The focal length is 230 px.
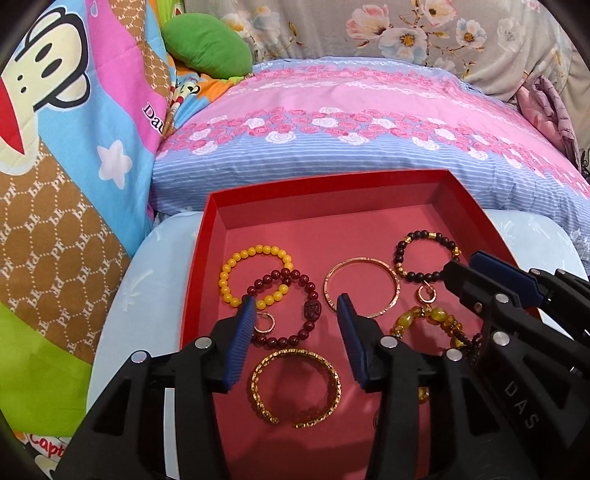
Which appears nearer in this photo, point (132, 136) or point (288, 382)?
point (288, 382)

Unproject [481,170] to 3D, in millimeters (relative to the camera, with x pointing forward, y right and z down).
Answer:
(219, 252, -93)

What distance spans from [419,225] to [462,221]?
0.046m

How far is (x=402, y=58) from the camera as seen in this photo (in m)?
0.651

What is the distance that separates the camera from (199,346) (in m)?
0.073

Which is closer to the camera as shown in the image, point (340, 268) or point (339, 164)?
point (340, 268)

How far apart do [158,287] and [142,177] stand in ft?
0.525

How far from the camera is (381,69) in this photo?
0.605 m

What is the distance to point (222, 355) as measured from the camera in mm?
73

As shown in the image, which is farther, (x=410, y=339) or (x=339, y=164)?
(x=339, y=164)

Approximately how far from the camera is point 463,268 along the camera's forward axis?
96mm

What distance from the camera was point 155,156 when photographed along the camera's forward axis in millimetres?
271

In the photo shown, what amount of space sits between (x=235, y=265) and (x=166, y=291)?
0.074 meters

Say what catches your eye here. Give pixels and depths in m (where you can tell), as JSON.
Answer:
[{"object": "dark red bead bracelet", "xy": [295, 308]}, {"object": "red box", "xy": [325, 192], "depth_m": 0.202}, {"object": "gold open bangle", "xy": [295, 388]}, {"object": "small ring", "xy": [264, 322]}, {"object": "floral pillow", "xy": [369, 122], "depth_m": 0.294}]

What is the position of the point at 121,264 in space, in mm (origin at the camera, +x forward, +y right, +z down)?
(204, -200, 28)

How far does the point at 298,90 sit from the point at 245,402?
1.754ft

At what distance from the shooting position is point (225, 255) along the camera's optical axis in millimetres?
204

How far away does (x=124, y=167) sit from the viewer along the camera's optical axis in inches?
8.28
